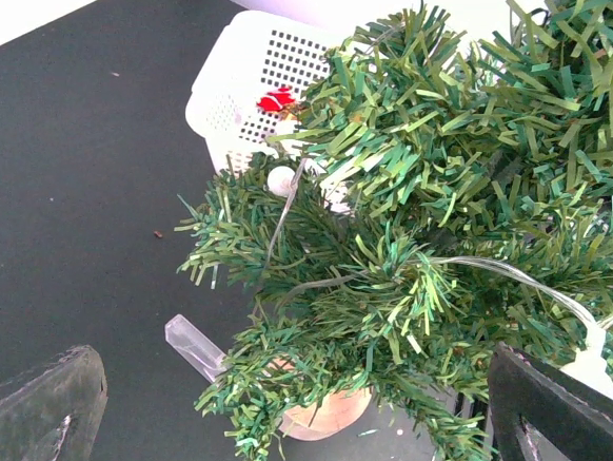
1. what is distance of the point at (512,333) to the camera
[a] 0.23 metres
[b] 0.36 metres
[c] 0.15 metres
c
2. camera distance: the point at (503,227) less than the point at (561,332)?
[a] No
[b] Yes
a
3. Tell me the distance from the camera to the point at (435,95).
[a] 0.22 metres
[b] 0.37 metres
[c] 0.13 metres
c
4. Could you work out the distance between the point at (65,84) and the point at (503,227)?
[a] 0.57 metres
[b] 0.97 metres
a
5. Where along the depth axis is the point at (65,84), counting from the camera?
[a] 0.31 metres
[b] 0.53 metres
[c] 0.18 metres
b
6. Guess how far the point at (81,449) is from the lens.
[a] 0.02 metres
[b] 0.17 metres
[c] 0.04 metres
[d] 0.08 metres
d
